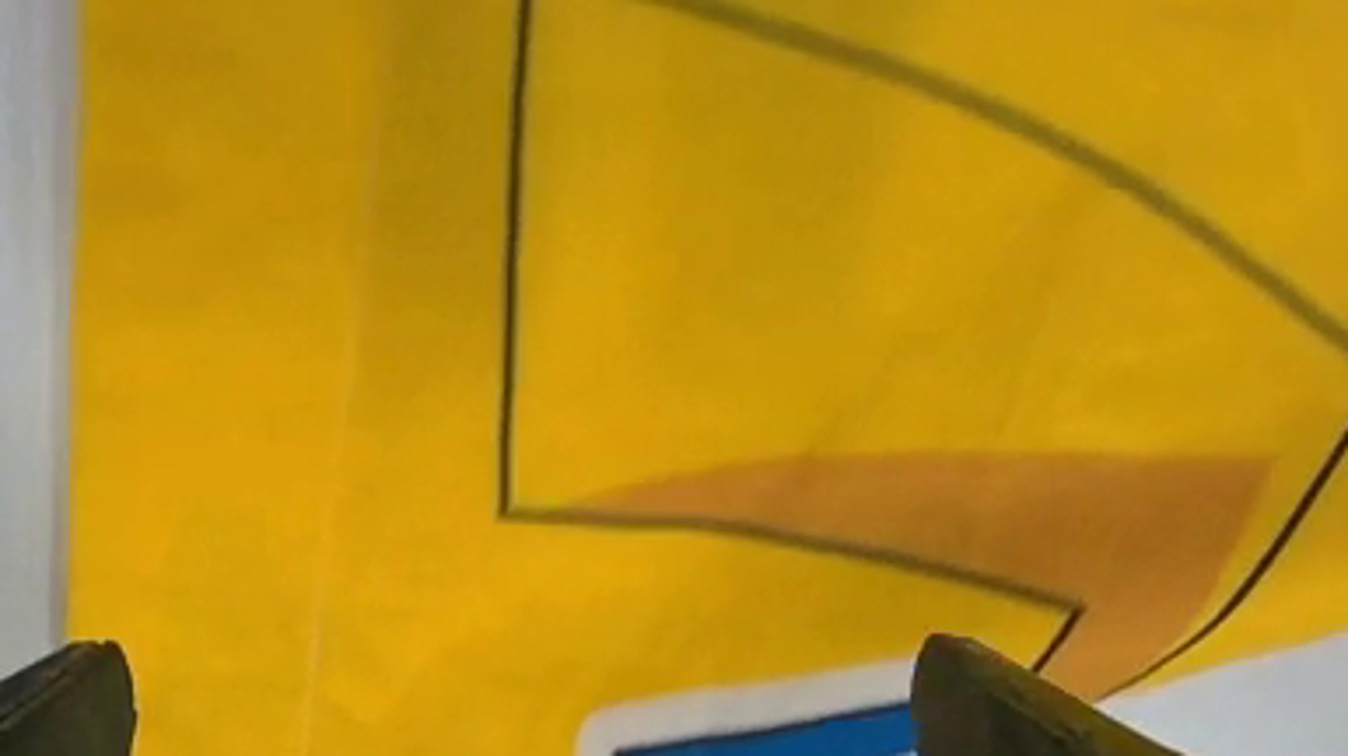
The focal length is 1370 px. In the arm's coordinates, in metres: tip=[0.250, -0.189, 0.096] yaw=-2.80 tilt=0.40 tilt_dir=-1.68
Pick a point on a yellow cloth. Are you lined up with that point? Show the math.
Yellow cloth: pixel (782, 166)
Where the gripper would land: (428, 375)
Gap right in the image ≈ 0.056 m
Gap up in the image ≈ 0.031 m
Image right, in the arm's axes = (cos(yaw), sin(yaw)) = (cos(-2.80), sin(-2.80)) = (-0.942, -0.335)
Image up, in the arm's axes = (-sin(yaw), cos(yaw)) = (0.335, -0.942)
Move = gap right · image right + gap up · image up = 0.056 · (-0.942, -0.335) + 0.031 · (0.335, -0.942) = (-0.042, -0.048) m
Target = tip + move = (0.250, -0.189) + (-0.042, -0.048) = (0.208, -0.237) m
Length of the move = √((-0.042)² + (-0.048)²) = 0.064 m
Lined up (within 0.02 m)? 0.064 ≥ 0.02, so no
